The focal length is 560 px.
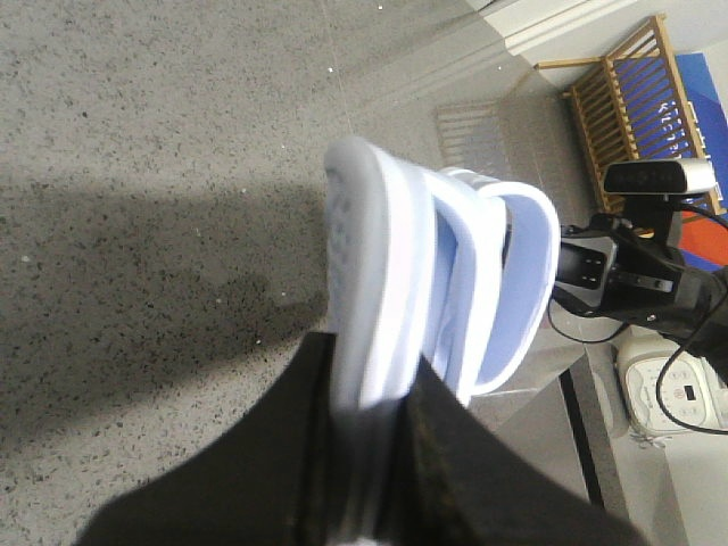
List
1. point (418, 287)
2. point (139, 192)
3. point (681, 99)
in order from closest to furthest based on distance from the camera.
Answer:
point (418, 287)
point (139, 192)
point (681, 99)

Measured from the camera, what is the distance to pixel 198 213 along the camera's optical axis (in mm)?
331

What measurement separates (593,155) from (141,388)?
4.665 feet

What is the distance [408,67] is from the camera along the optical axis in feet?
2.187

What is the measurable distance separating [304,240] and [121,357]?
0.169 m

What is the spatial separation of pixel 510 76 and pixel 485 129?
0.285m

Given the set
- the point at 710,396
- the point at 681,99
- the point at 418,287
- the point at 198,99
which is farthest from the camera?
the point at 681,99

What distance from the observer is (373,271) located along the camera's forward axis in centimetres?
10.0

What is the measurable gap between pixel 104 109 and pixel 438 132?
46.6 centimetres

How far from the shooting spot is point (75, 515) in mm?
233

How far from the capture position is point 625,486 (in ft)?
3.394

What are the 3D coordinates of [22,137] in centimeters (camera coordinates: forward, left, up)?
(25.4, 15.5, 5.0)

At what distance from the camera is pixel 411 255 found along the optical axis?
0.103m

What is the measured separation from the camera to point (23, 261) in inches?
9.48

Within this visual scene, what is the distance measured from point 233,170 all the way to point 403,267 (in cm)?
28.5

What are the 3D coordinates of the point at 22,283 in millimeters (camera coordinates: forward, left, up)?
(238, 145, -15)

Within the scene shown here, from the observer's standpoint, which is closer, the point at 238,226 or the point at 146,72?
the point at 146,72

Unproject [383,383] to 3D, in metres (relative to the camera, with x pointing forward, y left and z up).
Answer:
(0.099, -0.003, -0.024)

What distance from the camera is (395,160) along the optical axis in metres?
0.115

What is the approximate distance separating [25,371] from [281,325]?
159mm

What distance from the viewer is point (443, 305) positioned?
16.8 cm

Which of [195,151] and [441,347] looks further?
[195,151]

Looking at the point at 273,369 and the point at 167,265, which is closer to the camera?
the point at 167,265
